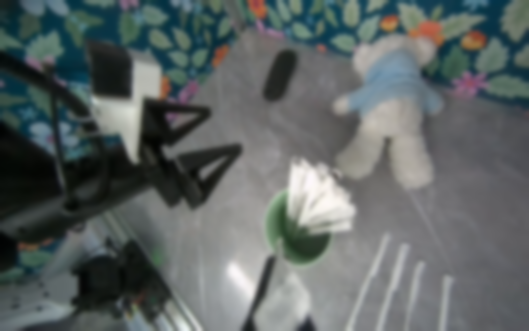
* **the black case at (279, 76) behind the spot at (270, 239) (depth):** 0.247 m
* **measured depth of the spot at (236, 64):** 0.637 m
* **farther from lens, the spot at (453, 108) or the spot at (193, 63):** The spot at (193, 63)
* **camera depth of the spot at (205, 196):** 0.226 m
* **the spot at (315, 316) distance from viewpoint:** 0.356 m
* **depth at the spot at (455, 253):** 0.330 m
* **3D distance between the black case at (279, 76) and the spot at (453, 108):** 0.411 m
